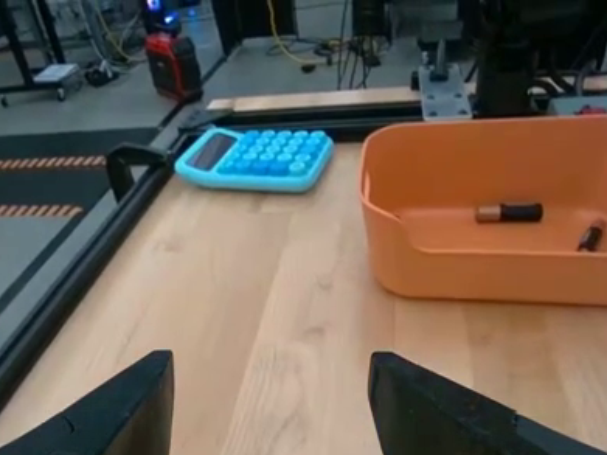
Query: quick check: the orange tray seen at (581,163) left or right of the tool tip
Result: That's right.
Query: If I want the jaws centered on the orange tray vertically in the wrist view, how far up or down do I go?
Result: 1.2 cm up relative to the gripper axis.
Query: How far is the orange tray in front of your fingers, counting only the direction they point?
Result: Around 29.9 cm forward.
